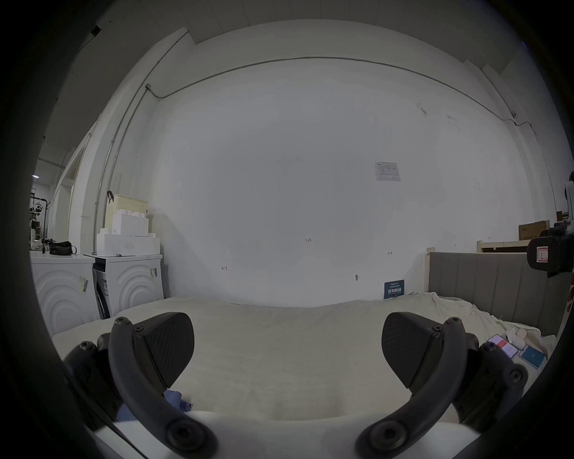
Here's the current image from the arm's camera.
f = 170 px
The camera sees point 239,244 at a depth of 1.228 m.
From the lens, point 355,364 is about 0.418 m away.
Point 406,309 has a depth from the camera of 0.749 m.
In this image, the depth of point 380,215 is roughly 1.126 m.
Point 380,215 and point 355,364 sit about 1.012 m from each other.
